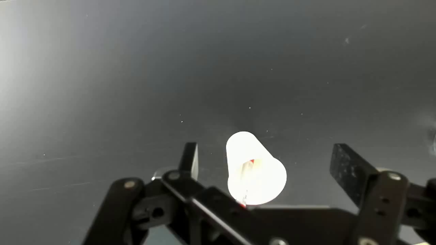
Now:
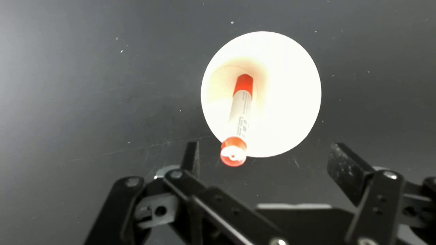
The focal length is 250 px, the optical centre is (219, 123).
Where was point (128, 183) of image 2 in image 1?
on the gripper
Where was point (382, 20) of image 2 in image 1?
[347, 108]
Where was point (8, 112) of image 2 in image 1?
[116, 150]
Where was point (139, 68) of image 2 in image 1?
[190, 131]
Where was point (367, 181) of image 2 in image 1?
on the gripper
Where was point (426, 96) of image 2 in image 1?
[366, 152]
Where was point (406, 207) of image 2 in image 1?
on the gripper
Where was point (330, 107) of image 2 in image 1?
[302, 155]
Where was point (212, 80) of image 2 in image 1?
[234, 169]
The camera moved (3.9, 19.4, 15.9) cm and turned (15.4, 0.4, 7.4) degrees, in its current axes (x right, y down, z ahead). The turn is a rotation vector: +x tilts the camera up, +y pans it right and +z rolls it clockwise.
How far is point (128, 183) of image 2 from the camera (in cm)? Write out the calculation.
In image 1: it moves with the camera, so can't triangulate
Depth by eye ≈ 10.6 cm
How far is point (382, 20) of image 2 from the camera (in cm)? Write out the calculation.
In image 1: (347, 108)
Lens distortion: small
With the camera's turn undone = (347, 108) rotated by (-15.4, -0.4, -7.4) degrees = (348, 159)
Parallax in y = 159 - 20 = 139 px
Pixels from centre = 159 - 123 = 36 px
Depth = (focal length × move down - pixels from centre × move ahead) / parallax = (250 × 19.4 - 36 × 15.9) / 139 = (4850 - 572.4) / 139 = 4277.6 / 139 = 30.8 cm
